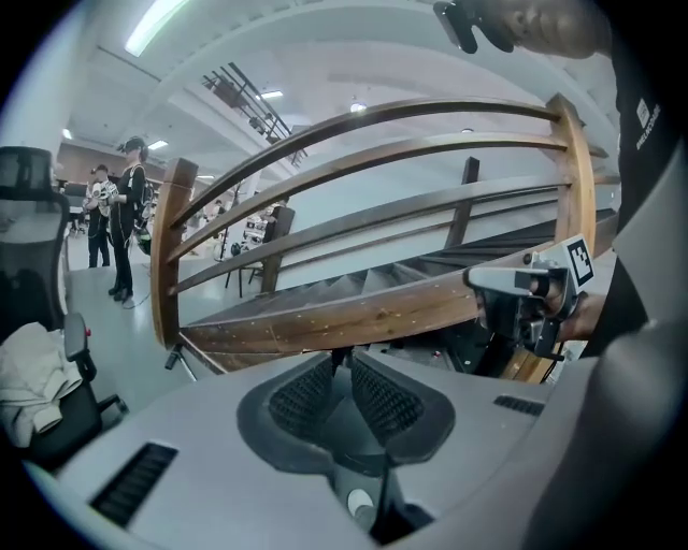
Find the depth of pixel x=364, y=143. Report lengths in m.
2.11 meters

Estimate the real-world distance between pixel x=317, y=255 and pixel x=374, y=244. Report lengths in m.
0.75 meters

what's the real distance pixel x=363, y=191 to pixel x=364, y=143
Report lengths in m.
0.96 meters

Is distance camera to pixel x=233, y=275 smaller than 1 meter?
no

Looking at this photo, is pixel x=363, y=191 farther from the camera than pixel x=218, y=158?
no

